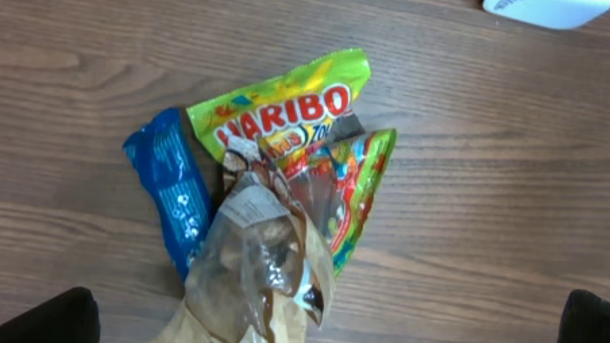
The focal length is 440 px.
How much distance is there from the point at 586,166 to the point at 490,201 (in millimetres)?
96

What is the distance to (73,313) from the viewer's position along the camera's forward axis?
0.086 metres

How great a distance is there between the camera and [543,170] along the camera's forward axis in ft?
1.247

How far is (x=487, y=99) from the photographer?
0.372 meters

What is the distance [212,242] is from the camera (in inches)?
11.60

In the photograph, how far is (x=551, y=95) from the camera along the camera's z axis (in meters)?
0.375

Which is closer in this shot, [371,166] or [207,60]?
[371,166]

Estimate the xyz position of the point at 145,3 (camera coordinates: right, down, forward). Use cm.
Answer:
(-12.6, -13.3, 34.7)

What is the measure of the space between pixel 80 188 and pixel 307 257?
19.9cm

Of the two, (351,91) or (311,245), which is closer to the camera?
(311,245)

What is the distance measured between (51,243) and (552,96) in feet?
1.436

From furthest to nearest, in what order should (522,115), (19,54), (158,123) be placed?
(522,115)
(19,54)
(158,123)

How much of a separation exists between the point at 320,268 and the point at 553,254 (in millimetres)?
237

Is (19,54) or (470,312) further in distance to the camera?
(470,312)

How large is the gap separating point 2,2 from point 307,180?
0.272m

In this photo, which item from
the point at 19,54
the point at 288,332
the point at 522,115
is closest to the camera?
the point at 288,332

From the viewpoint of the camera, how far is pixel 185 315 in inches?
12.22

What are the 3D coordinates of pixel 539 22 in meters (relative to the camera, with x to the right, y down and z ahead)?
(0.200, -0.127, 0.360)

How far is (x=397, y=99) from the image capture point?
366 mm

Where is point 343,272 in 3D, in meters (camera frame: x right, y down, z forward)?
(0.033, 0.085, 0.375)

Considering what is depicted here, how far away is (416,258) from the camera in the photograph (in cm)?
37.8

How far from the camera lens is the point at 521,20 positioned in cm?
36.4

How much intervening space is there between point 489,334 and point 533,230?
0.101 m
